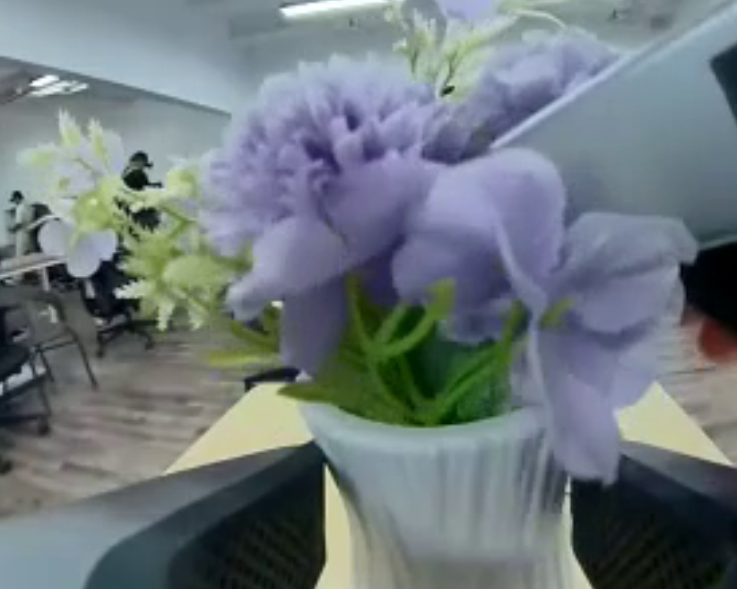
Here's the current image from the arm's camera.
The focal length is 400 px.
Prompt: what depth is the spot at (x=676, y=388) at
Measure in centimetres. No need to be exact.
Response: 182 centimetres.

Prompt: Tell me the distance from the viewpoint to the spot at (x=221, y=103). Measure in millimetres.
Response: 5258 millimetres.

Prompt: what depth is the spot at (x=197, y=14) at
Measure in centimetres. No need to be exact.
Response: 442 centimetres.

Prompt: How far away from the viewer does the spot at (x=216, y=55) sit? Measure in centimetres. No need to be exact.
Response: 497 centimetres.

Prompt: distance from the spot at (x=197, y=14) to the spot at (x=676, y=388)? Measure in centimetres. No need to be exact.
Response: 619 centimetres.

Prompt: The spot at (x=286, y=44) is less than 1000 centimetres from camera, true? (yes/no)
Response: Yes.

